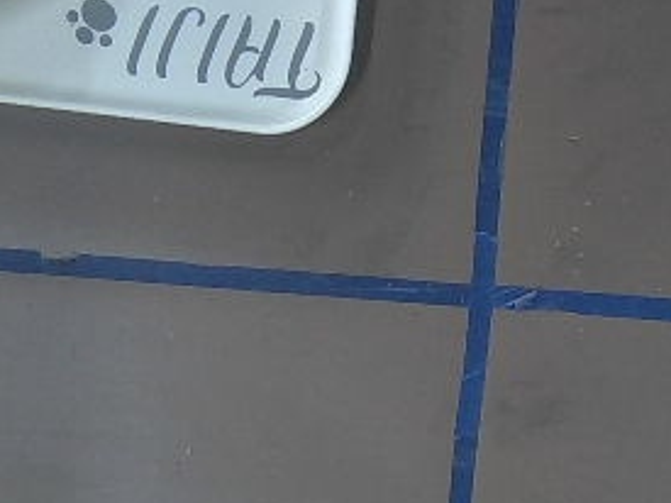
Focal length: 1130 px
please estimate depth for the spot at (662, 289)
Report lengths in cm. 48.2
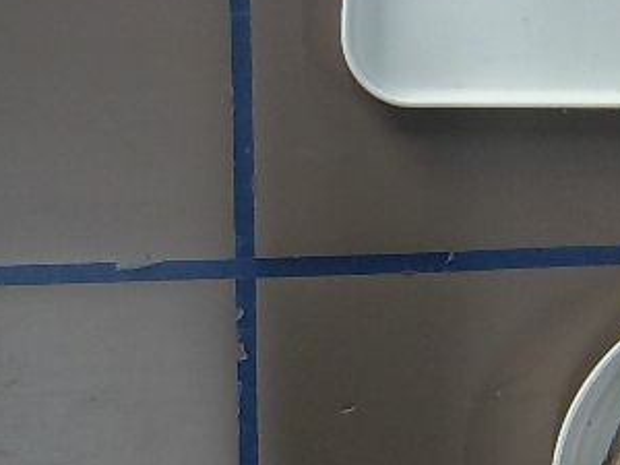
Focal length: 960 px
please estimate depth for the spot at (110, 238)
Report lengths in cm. 46.9
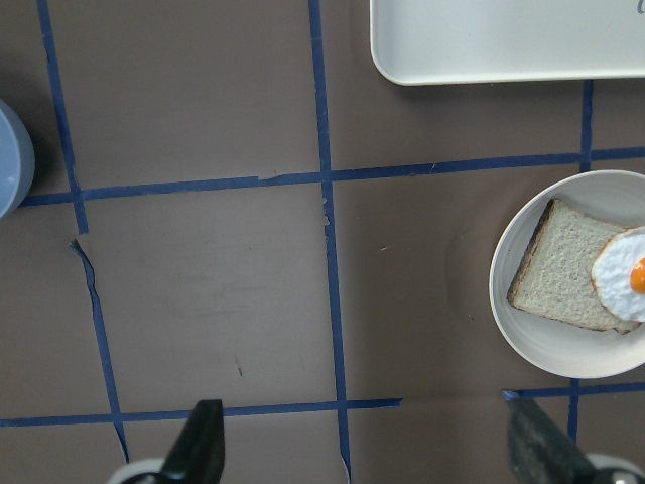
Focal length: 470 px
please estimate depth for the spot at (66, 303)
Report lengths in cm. 47.2
